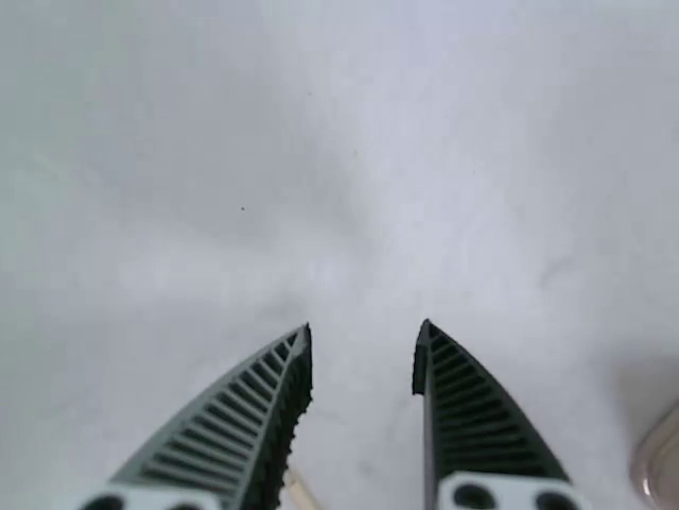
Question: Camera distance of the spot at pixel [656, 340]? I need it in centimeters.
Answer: 17.1

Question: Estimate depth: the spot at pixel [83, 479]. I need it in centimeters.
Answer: 15.9

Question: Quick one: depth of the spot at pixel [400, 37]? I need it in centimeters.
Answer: 15.3

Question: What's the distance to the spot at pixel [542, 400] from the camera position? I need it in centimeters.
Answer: 17.0

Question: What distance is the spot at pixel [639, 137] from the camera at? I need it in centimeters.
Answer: 16.3

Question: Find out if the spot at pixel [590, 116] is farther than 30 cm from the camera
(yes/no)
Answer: No.

